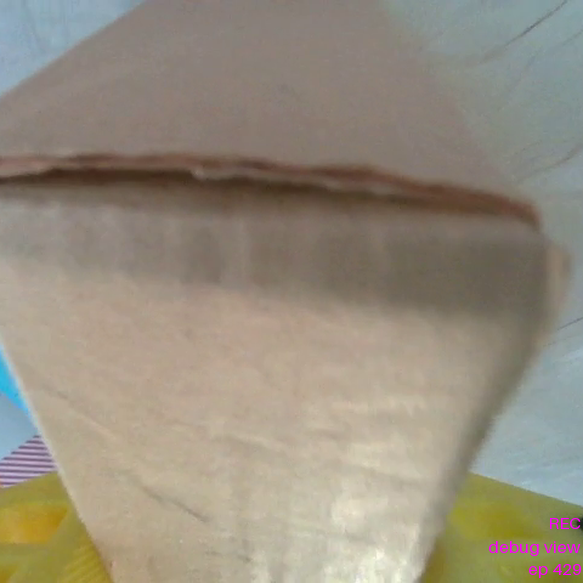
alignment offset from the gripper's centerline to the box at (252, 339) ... left 0.1 centimetres and up 4.8 centimetres
